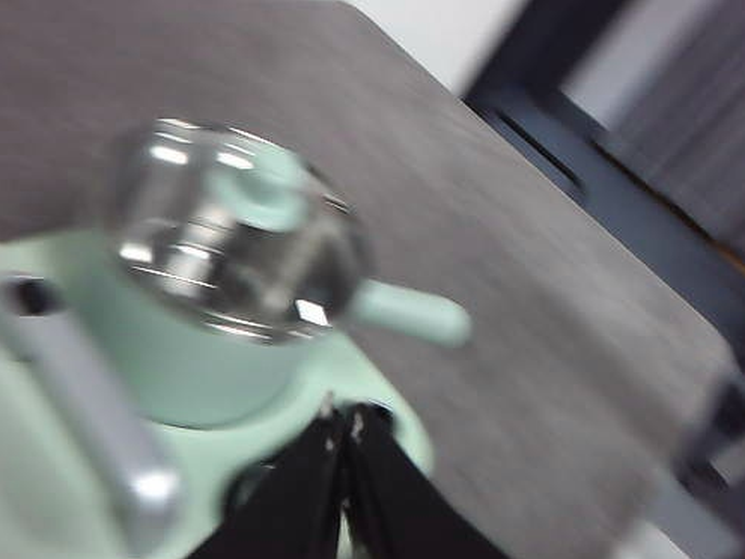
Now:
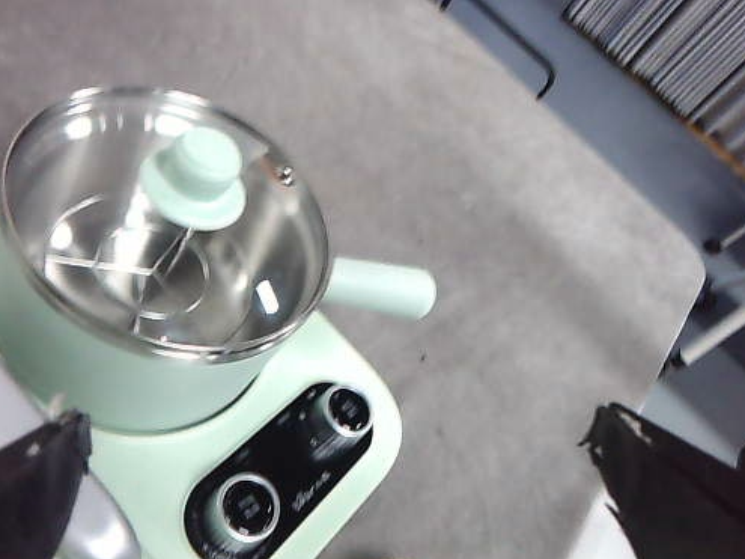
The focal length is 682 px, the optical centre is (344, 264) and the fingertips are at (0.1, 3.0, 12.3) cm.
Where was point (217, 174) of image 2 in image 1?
[286, 182]
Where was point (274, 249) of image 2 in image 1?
[318, 268]
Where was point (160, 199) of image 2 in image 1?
[228, 205]
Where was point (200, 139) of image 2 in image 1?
[271, 157]
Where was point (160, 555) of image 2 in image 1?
[195, 526]
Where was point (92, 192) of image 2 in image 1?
[164, 214]
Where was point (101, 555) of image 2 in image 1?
[149, 491]
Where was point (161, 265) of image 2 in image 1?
[218, 282]
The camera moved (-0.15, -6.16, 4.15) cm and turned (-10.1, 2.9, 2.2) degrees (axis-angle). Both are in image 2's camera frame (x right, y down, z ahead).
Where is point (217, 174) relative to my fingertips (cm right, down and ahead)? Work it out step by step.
In image 1: (286, 182)
Lens distortion: small
With the camera's turn undone = (286, 182) rotated by (10.1, -2.9, -2.2) degrees = (242, 58)
Parallax in y = 58 − 174 = -116 px
Pixels from centre = 58 − 264 = -206 px
Depth = (focal length × move down − pixels from centre × move ahead) / parallax = (682 × (-6.16) − (-206) × 4.15) / (-116) = (-4201.12 − (-854.9)) / (-116) = -3346.22 / (-116) = 28.8 cm
Right of the camera = (x − centre x) × depth / focal length = (217 − 344) × 28.8 / 682 = -5.4 cm
Down from the camera = (y − centre y) × depth / focal length = (174 − 264) × 28.8 / 682 = -3.8 cm
Offset = (right, down, depth) − fingertips = (-5.4, -3.8, 28.8) − (0.1, 3.0, 12.3) = (-5.5, -6.8, 16.5) cm
Is that point where the fingertips would close? no
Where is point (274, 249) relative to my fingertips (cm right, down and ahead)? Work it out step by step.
In image 1: (318, 268)
Lens distortion: small
With the camera's turn undone = (318, 268) rotated by (10.1, -2.9, -2.2) degrees = (280, 148)
Parallax in y = 148 − 249 = -101 px
Pixels from centre = 148 − 264 = -116 px
Depth = (focal length × move down − pixels from centre × move ahead) / parallax = (682 × (-6.16) − (-116) × 4.15) / (-101) = (-4201.12 − (-481.4)) / (-101) = -3719.72 / (-101) = 36.8 cm
Right of the camera = (x − centre x) × depth / focal length = (274 − 344) × 36.8 / 682 = -3.8 cm
Down from the camera = (y − centre y) × depth / focal length = (249 − 264) × 36.8 / 682 = -0.8 cm
Offset = (right, down, depth) − fingertips = (-3.8, -0.8, 36.8) − (0.1, 3.0, 12.3) = (-3.9, -3.8, 24.5) cm
Is that point where the fingertips would close? no
